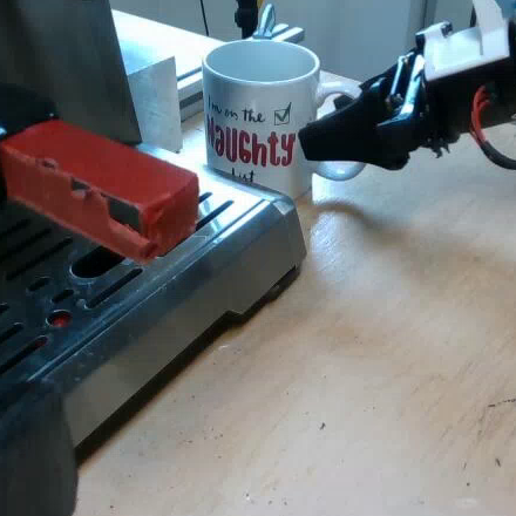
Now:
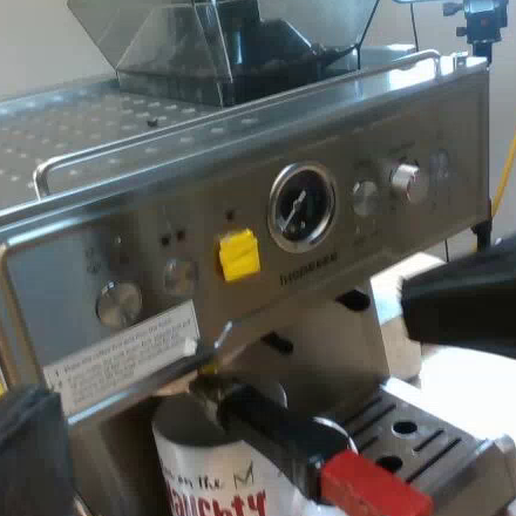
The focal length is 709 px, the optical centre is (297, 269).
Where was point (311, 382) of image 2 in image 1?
hidden
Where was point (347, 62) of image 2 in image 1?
out of view
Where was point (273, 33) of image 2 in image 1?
out of view
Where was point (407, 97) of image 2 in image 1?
out of view
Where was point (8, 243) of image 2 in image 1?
out of view
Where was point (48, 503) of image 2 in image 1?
on the gripper
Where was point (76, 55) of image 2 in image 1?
out of view
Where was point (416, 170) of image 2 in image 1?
out of view
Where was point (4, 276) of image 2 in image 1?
out of view
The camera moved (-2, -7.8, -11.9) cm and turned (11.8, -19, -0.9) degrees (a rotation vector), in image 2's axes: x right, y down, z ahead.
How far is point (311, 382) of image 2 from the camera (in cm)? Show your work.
In image 1: hidden, so can't triangulate
Estimated depth ≈ 53.9 cm
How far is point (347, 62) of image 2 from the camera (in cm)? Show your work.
In image 1: out of view, so can't triangulate
Estimated depth ≈ 41.8 cm
